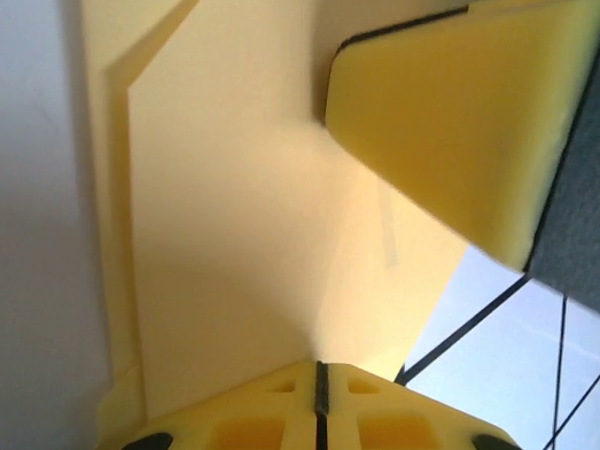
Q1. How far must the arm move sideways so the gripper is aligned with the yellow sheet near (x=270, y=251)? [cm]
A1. left 0.9 centimeters

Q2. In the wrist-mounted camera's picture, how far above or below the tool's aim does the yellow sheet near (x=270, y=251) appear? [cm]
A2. up 3.2 centimeters

